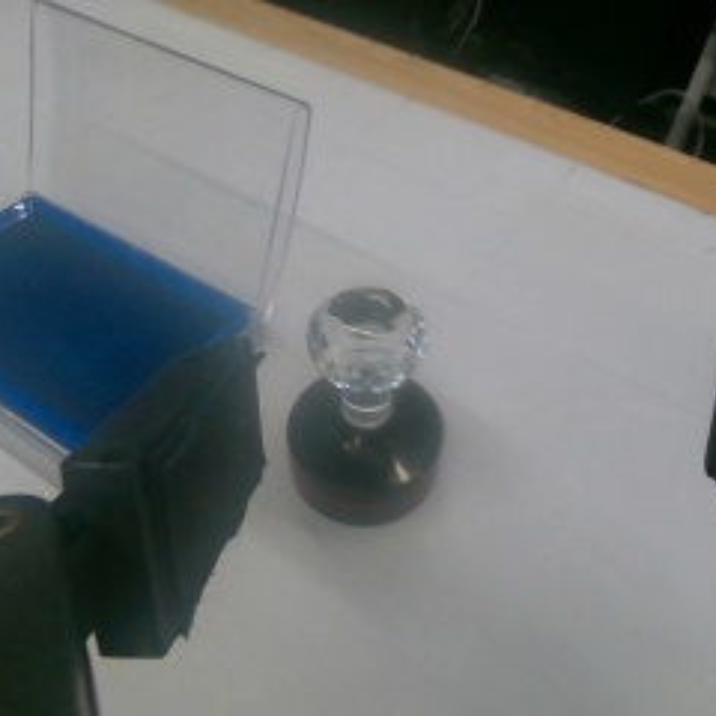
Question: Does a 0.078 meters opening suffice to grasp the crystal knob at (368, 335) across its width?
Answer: yes

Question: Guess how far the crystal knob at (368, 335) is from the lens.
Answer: From the look of it, the crystal knob at (368, 335) is 0.180 meters from the camera.

